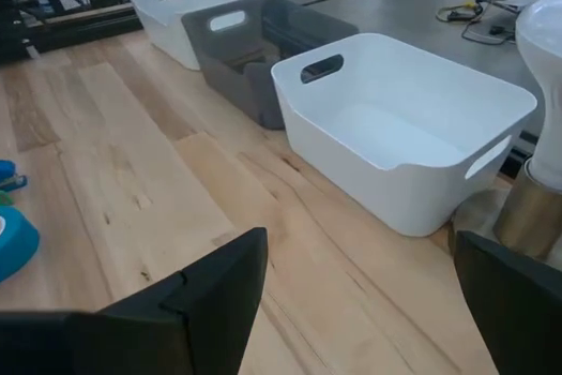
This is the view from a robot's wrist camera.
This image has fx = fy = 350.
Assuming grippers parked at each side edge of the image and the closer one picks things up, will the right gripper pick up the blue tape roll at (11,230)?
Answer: no
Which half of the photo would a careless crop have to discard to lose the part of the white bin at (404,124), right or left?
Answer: right
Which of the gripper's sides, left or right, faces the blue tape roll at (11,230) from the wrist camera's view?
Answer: left
